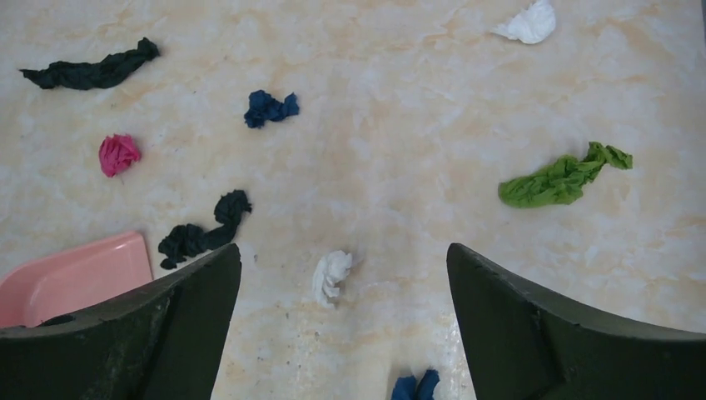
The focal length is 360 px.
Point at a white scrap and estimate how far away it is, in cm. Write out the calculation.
Location: (331, 276)
Endpoints: (318, 302), (341, 251)
Apparent size = √((341 − 318)² + (302 − 251)²) = 56 px
True size ≈ 4.4 cm
Distance = focal length × true size / apparent size = 360 × 4.4 / 56 = 28.3 cm
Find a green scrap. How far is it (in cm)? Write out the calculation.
Location: (562, 179)
Endpoints: (557, 159), (576, 199)
Apparent size = √((576 − 557)² + (199 − 159)²) = 44 px
True size ≈ 3.7 cm
Distance = focal length × true size / apparent size = 360 × 3.7 / 44 = 30.3 cm
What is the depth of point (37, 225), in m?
0.343
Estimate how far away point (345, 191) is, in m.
0.319
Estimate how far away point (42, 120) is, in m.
0.370
